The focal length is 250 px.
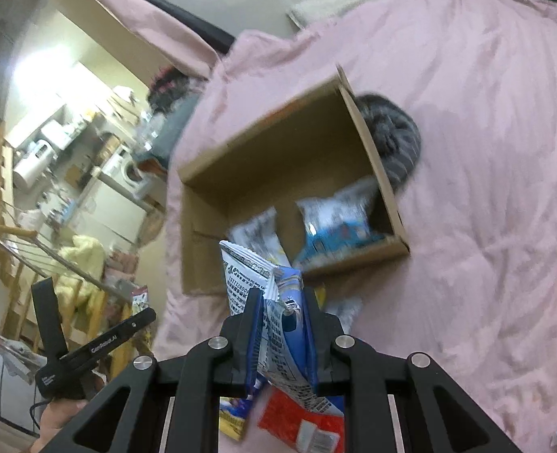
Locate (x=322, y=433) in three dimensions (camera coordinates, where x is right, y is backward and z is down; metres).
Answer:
(0.037, -0.156, 0.177)

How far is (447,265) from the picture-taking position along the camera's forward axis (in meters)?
0.212

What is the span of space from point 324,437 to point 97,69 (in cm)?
380.0

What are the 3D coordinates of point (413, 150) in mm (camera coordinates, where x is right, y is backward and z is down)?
(180, -289, -102)

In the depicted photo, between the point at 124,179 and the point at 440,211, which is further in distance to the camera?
the point at 124,179

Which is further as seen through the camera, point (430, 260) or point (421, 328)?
point (430, 260)

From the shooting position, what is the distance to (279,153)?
0.349 m

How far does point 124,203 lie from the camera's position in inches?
97.39

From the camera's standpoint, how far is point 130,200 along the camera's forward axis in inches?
100.35

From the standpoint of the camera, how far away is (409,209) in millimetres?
276

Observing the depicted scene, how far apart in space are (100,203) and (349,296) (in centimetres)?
281.4

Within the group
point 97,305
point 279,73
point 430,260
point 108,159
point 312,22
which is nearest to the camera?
point 430,260

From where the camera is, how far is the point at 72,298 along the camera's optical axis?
55.51 inches

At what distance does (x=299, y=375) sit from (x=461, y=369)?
167mm

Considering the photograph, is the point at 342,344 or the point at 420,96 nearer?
the point at 342,344

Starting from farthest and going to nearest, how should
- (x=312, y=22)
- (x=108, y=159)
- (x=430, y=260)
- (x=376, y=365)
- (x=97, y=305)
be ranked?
(x=108, y=159) → (x=97, y=305) → (x=312, y=22) → (x=430, y=260) → (x=376, y=365)

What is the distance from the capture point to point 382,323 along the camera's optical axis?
0.745 ft

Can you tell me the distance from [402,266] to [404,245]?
0.163 feet

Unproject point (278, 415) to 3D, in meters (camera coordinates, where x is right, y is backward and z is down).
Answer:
(-0.001, -0.203, 0.194)

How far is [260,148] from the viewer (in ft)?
1.098

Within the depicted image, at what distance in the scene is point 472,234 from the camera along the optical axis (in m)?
0.208

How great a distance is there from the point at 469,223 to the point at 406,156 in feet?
0.398

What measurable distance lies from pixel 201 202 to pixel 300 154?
0.589 ft
